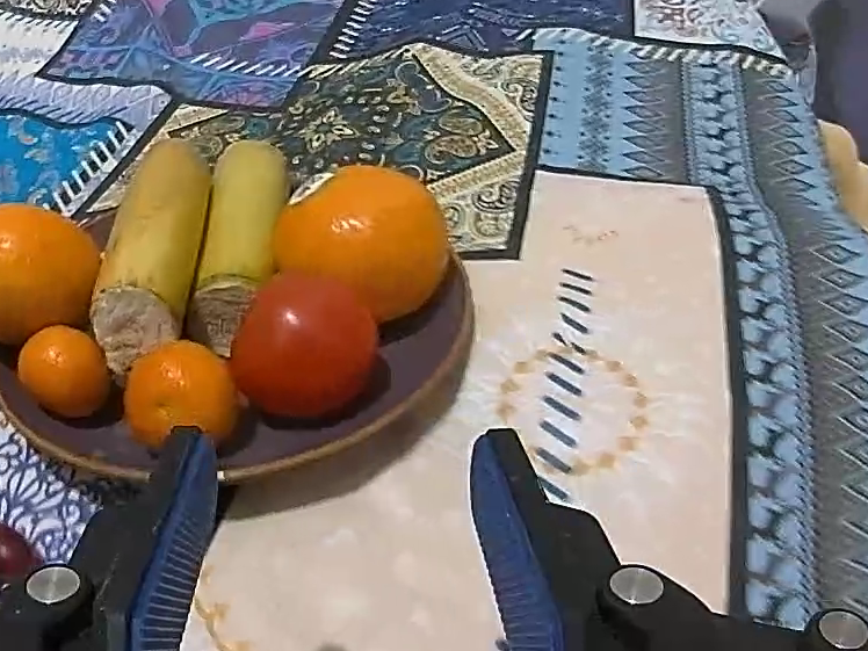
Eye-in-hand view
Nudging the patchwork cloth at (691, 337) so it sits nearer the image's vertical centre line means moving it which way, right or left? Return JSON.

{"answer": "left"}

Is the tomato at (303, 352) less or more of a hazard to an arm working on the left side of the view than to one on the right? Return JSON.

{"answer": "more"}

